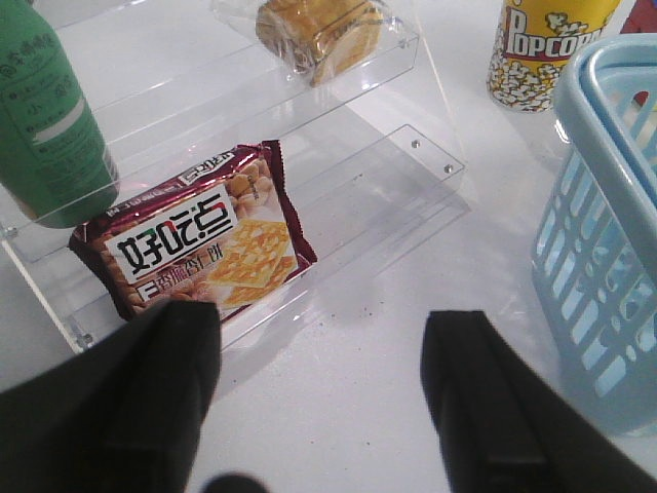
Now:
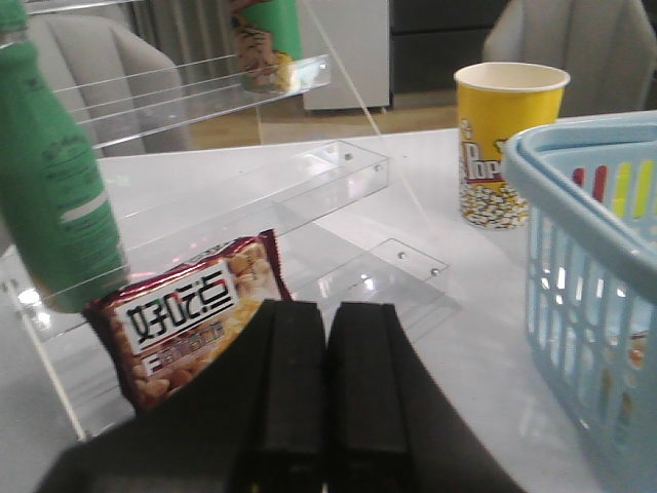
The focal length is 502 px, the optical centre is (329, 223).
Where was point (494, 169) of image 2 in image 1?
[537, 47]
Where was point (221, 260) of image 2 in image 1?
[219, 182]
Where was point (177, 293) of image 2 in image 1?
[171, 221]
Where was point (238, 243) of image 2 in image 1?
[238, 158]
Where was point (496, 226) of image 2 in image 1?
[523, 108]
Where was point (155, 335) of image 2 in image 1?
[150, 264]
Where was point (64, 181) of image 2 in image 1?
[28, 101]
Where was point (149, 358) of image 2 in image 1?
[145, 287]
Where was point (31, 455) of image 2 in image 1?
[39, 343]
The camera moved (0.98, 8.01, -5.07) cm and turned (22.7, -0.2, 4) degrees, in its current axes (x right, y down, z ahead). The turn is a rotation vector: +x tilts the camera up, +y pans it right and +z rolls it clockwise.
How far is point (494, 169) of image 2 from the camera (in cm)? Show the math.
Same point in image 1: (537, 47)
Lens distortion: small
Corrected for the turn = (537, 47) rotated by (-22.7, 0.2, -4) degrees = (521, 239)
Shift in y = 239 − 169 = 70 px
Pixels from centre = 239 − 223 = 16 px
Depth = (focal length × move down − pixels from centre × move ahead) / shift = (502 × 8.01 − 16 × (-5.07)) / 70 = (4021.02 − (-81.12)) / 70 = 4102.14 / 70 = 58.6 cm
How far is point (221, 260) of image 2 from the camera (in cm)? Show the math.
Same point in image 1: (219, 182)
Lens distortion: small
Corrected for the turn = (219, 182) rotated by (-22.7, 0.2, -4) degrees = (220, 395)
Shift in y = 395 − 260 = 135 px
Pixels from centre = 395 − 223 = 172 px
Depth = (focal length × move down − pixels from centre × move ahead) / shift = (502 × 8.01 − 172 × (-5.07)) / 135 = (4021.02 − (-872.04)) / 135 = 4893.06 / 135 = 36.2 cm
